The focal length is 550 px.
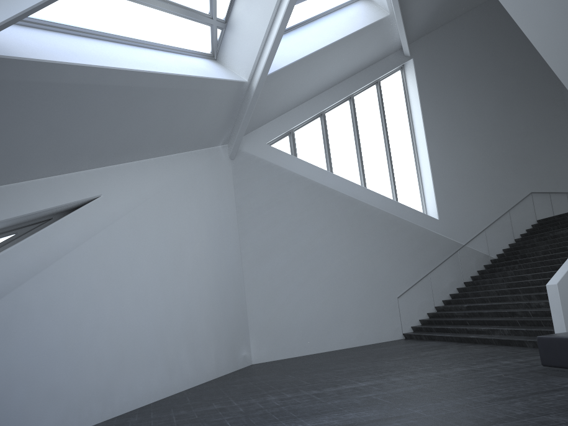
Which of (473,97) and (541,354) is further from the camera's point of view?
(473,97)

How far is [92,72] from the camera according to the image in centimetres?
784

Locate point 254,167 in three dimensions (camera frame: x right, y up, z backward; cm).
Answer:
(-85, 128, -1563)

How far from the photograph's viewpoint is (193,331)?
1159 cm

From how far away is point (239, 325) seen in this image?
45.9ft

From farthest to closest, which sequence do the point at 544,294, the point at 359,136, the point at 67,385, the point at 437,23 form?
1. the point at 437,23
2. the point at 359,136
3. the point at 544,294
4. the point at 67,385

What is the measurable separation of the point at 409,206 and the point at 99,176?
12.2 metres

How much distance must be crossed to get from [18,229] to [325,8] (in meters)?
11.3

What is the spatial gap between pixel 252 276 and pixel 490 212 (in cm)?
1005

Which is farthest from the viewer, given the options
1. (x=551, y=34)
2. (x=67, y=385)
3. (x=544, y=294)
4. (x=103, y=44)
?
(x=544, y=294)

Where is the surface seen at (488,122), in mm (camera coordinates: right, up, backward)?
(7804, 3441, -21208)

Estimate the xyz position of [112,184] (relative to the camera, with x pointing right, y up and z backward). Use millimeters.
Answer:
(-3084, 508, -9852)

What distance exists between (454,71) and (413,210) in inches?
242

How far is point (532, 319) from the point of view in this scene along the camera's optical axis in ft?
40.9

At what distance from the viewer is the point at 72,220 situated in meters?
8.56

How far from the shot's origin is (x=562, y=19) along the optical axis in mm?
11429

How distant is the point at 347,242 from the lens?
16.8 metres

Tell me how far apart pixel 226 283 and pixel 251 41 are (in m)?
5.88

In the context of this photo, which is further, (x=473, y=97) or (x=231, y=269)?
(x=473, y=97)

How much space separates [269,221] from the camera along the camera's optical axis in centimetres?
1552

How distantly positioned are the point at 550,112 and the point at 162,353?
65.6 feet

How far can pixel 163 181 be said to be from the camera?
1147 centimetres

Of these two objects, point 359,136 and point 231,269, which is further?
point 359,136
